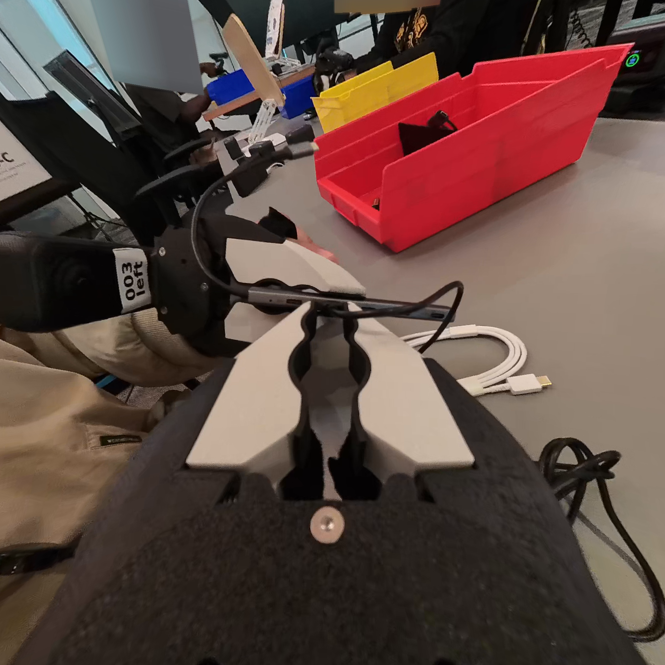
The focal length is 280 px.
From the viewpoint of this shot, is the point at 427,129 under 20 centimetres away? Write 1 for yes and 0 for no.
0
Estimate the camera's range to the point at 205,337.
about 19.5 centimetres
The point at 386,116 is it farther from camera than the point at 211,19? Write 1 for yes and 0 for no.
0
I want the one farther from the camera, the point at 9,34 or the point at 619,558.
the point at 9,34
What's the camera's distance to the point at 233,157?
about 107.8 centimetres
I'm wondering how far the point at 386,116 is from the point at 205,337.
about 43.1 centimetres
